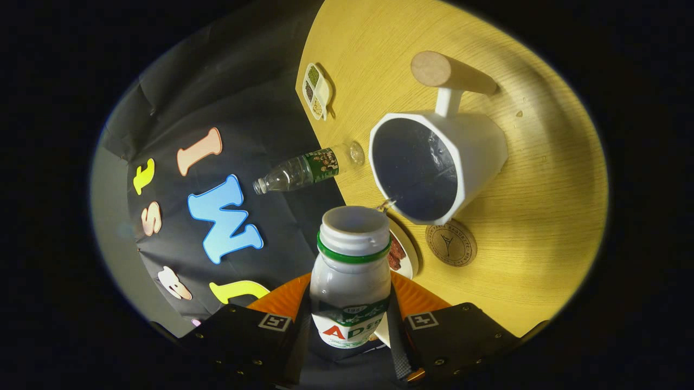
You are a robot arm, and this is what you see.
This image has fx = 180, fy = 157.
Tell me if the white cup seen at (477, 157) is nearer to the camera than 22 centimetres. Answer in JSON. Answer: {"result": true}
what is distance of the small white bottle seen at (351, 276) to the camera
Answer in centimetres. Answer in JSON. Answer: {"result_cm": 9.3}
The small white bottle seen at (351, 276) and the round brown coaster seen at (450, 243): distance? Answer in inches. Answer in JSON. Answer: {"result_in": 9.1}
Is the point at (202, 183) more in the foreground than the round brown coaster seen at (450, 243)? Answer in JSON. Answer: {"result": false}
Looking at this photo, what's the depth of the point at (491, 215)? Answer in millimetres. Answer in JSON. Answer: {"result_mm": 176}
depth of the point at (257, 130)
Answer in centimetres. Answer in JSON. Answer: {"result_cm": 69.4}
